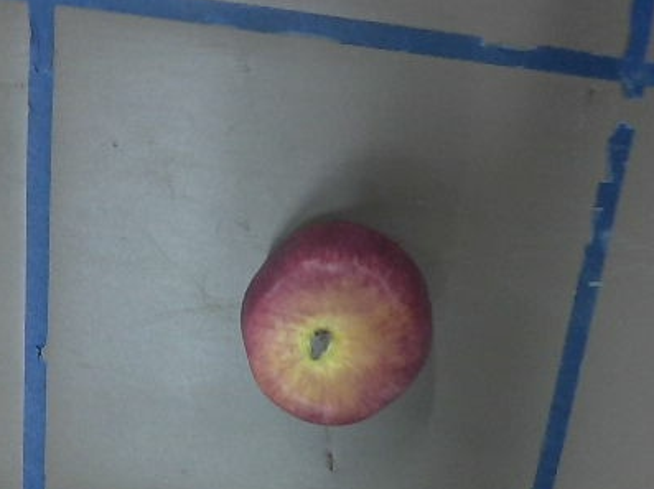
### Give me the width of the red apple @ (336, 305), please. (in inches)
About 3.0 inches, judging by the image.

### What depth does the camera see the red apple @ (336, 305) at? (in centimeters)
Looks like 27.5 centimeters.

